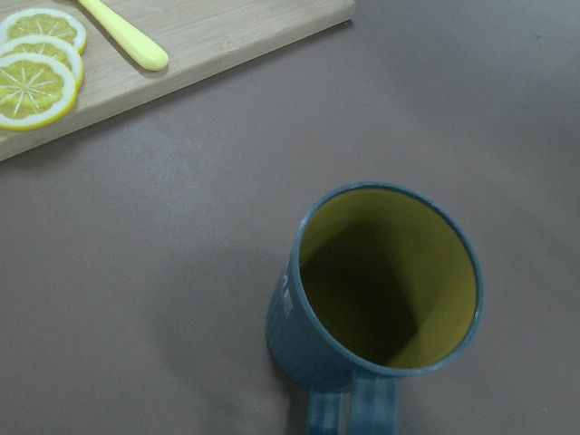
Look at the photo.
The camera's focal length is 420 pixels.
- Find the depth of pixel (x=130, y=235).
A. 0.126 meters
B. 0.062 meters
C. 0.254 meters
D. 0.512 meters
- C
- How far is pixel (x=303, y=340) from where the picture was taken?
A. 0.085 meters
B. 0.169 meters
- B
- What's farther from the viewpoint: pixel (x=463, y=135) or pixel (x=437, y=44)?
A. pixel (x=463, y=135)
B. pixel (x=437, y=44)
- B
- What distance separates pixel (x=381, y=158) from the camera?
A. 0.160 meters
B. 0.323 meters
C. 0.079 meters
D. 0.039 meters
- B
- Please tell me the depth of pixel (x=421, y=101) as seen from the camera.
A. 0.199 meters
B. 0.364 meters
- B
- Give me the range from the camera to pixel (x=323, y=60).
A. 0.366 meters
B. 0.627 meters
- A
